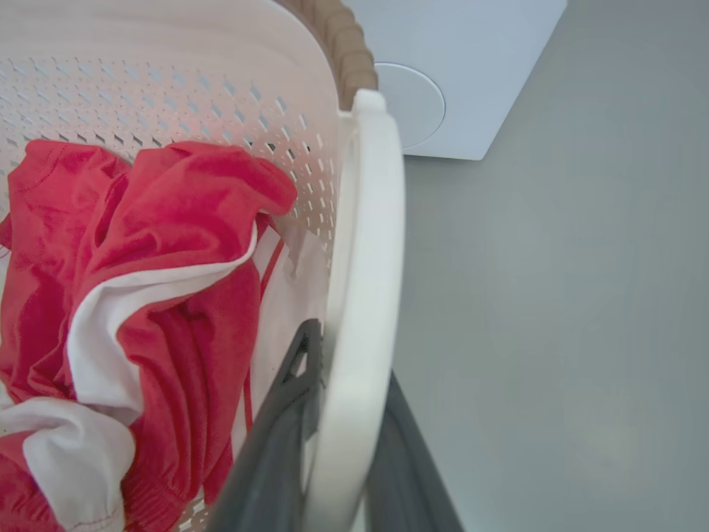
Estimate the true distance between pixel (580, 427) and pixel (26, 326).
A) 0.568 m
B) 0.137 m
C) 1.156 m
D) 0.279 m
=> D
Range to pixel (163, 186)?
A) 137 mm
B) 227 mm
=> A
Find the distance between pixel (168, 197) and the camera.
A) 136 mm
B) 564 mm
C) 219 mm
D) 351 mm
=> A
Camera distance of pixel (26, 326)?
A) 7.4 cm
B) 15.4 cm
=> B
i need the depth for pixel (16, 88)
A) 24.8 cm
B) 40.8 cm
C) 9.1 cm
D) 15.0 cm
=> D
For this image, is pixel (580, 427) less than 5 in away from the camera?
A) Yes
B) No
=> B
